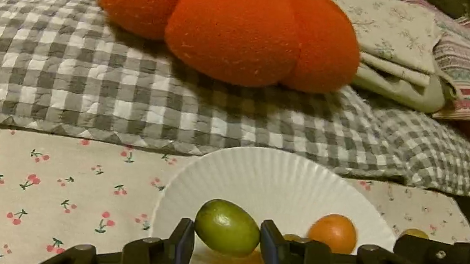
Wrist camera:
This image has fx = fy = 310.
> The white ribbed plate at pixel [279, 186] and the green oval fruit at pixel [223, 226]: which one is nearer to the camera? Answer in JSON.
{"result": "green oval fruit"}
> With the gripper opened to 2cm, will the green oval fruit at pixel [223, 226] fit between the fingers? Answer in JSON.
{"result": false}
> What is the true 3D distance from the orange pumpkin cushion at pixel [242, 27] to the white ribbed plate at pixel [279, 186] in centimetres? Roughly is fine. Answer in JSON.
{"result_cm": 14}
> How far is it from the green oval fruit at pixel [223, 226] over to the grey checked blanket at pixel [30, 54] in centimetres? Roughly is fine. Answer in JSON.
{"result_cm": 25}
